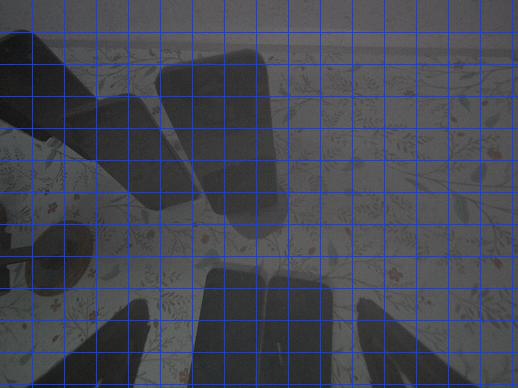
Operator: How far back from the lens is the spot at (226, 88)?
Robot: 13.7 cm
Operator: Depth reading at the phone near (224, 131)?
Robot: 16.0 cm
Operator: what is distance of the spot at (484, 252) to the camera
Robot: 24.8 cm
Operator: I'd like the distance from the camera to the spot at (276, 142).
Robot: 32.2 cm
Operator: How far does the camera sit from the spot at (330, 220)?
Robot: 27.7 cm
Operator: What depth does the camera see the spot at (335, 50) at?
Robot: 38.2 cm
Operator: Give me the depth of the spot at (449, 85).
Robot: 32.5 cm
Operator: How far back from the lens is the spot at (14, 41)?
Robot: 19.4 cm
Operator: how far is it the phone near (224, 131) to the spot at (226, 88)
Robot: 3.1 cm
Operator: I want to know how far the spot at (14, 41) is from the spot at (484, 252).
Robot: 52.0 cm
